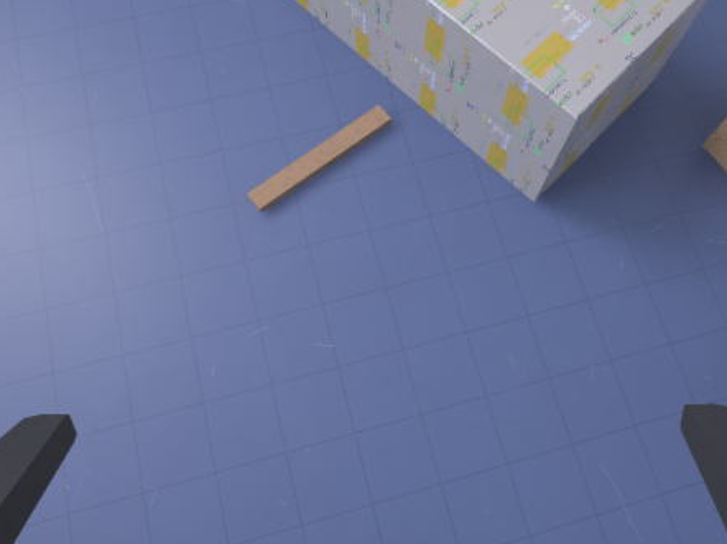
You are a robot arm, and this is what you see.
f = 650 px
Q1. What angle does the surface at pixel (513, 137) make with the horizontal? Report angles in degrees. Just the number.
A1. 90

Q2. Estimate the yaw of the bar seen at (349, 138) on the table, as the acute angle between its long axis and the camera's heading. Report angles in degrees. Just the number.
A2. 57

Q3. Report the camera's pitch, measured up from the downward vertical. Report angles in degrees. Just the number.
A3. 19

